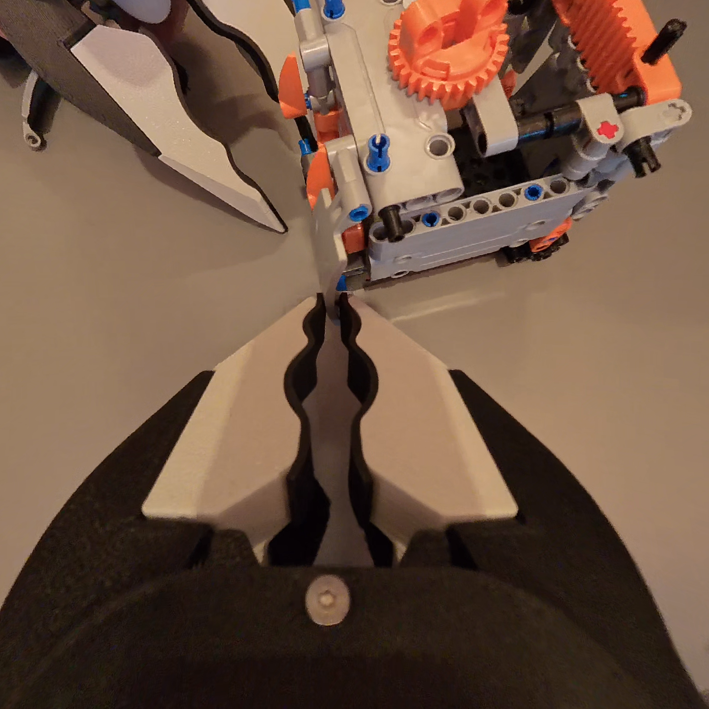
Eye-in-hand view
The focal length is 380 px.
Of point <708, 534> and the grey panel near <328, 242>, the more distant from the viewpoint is point <708, 534>.
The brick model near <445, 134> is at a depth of 3.8 inches.
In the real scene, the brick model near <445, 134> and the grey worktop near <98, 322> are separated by 7.5 inches, point to point.
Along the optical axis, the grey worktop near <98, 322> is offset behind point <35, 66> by 2.9 inches.
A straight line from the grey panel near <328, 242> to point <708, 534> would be 7.6 inches long.
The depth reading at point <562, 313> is 7.3 inches.
